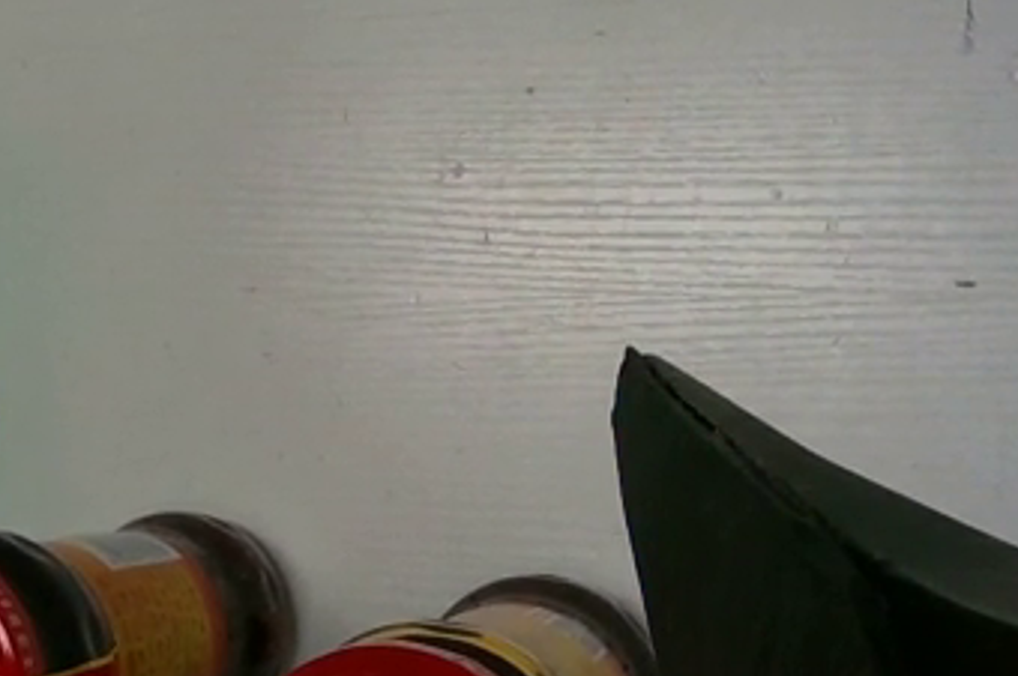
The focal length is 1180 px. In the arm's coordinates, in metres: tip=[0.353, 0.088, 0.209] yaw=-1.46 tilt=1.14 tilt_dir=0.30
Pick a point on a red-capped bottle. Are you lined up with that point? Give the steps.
Red-capped bottle: at (91, 650)
Going straight down, the gripper lands at: (584, 445)
Offset right in the image ≈ -0.086 m
Offset up in the image ≈ -0.047 m
Image right, in the arm's axes = (cos(yaw), sin(yaw)) = (cos(-1.46), sin(-1.46)) = (0.111, -0.994)
Image up, in the arm's axes = (-sin(yaw), cos(yaw)) = (0.994, 0.111)
Move = offset right · image right + offset up · image up = -0.086 · (0.111, -0.994) + (-0.047) · (0.994, 0.111) = (-0.056, 0.080) m
New position = tip + move = (0.353, 0.088) + (-0.056, 0.080) = (0.297, 0.168) m
Length of the move = √((-0.056)² + 0.080²) = 0.098 m
Lined up (within 0.02 m)? 0.098 ≥ 0.02, so no
